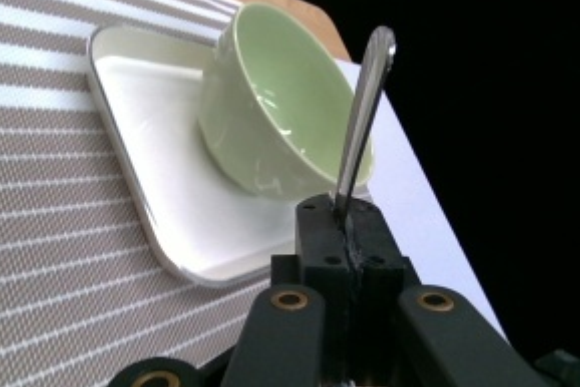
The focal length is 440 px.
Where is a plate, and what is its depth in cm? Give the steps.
Position in the image: (217, 229)
Edges: (148, 31), (244, 277)
Size in the image = √((244 - 148)² + (277 - 31)²) = 264 px
True size ≈ 15.2 cm
Distance = focal length · true size / size in the image = 440 · 15.2 / 264 = 25.3 cm
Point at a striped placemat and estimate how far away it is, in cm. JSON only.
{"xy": [23, 297], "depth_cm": 16.4}
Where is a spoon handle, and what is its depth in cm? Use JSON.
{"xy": [380, 47], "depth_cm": 9.0}
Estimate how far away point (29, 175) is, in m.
0.184
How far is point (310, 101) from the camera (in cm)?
30.8
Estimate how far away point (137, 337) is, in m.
0.189
